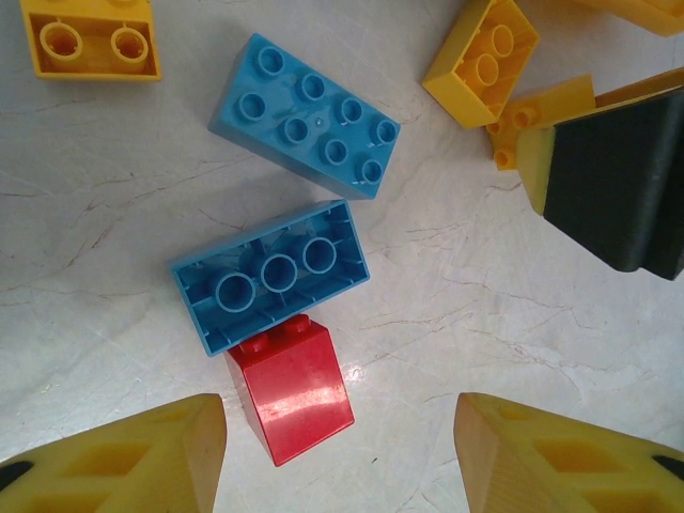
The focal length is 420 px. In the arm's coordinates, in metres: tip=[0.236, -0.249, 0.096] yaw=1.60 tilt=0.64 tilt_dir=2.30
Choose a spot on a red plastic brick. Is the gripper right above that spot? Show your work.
Red plastic brick: at (289, 390)
Where the gripper would land: (266, 361)
Error right in the image ≈ 0.008 m
Error up in the image ≈ -0.011 m
Image right, in the arm's axes = (cos(yaw), sin(yaw)) = (cos(1.60), sin(1.60)) = (-0.029, 1.000)
Image up, in the arm's axes = (-sin(yaw), cos(yaw)) = (-1.000, -0.029)
Move = error right × image right + error up × image up = 0.008 × (-0.029, 1.000) + (-0.011) × (-1.000, -0.029) = (0.011, 0.008) m
Goal = tip + move = (0.236, -0.249) + (0.011, 0.008) = (0.247, -0.241) m
Distance to move = √(0.011² + 0.008²) = 0.014 m
Lined up (within 0.02 m)? 0.014 < 0.02, so yes
